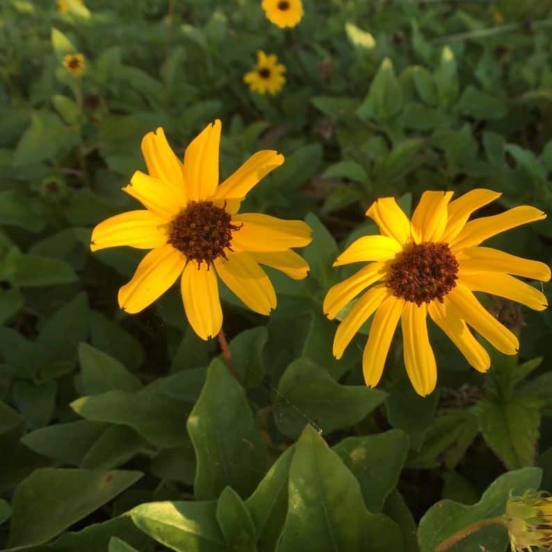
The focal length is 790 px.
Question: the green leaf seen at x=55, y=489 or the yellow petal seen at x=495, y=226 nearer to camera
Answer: yellow petal

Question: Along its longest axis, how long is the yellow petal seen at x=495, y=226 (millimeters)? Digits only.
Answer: 25

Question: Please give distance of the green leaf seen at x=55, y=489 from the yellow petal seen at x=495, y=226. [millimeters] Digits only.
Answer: 151

